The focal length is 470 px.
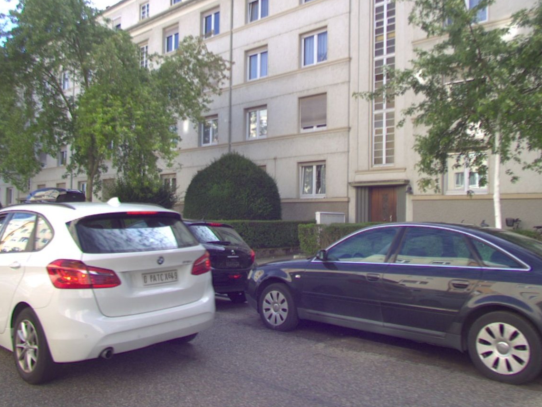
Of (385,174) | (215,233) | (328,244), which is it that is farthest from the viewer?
(385,174)

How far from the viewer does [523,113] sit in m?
9.79

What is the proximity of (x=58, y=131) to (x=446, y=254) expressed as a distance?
54.2 ft

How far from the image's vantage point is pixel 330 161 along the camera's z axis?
21.3 m

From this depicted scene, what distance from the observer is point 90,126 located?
15712 millimetres

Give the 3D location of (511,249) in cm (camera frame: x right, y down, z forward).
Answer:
(236, 44, 475)

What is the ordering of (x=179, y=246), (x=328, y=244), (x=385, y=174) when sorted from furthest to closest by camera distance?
(x=385, y=174)
(x=328, y=244)
(x=179, y=246)

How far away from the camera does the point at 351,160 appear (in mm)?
20768

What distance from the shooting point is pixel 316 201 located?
21.6m

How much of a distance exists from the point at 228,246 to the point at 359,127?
17.3 metres

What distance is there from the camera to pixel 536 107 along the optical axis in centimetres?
830

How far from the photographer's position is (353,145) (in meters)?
20.7

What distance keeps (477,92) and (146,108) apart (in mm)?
10972

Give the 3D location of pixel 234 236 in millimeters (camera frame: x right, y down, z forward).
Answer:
(-324, 284, 4155)

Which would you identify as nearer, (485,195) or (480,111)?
(480,111)

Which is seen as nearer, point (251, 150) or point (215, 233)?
point (215, 233)

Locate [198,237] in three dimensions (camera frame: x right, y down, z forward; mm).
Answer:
(-729, 330, 4689)

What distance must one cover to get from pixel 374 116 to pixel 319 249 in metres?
16.1

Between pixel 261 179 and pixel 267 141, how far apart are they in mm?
5968

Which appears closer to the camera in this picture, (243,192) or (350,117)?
(243,192)

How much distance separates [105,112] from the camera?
51.5 feet

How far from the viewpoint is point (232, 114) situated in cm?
2536

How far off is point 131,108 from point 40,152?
532 centimetres
